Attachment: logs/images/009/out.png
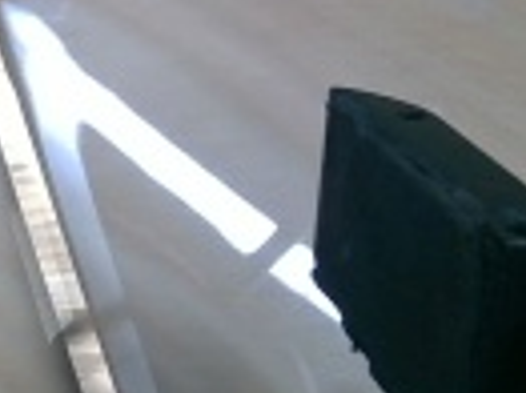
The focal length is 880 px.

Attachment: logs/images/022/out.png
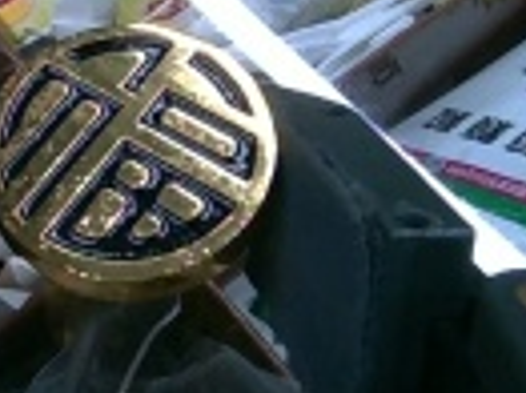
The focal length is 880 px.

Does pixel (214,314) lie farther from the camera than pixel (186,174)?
Yep
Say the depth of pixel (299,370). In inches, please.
3.7in
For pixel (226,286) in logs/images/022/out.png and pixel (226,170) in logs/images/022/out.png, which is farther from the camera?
Pixel (226,286) in logs/images/022/out.png
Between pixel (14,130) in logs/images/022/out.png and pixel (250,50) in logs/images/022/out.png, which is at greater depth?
Pixel (250,50) in logs/images/022/out.png
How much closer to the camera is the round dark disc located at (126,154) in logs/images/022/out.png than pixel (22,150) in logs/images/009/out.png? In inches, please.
2.0in
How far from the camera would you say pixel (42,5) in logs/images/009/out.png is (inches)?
6.1in
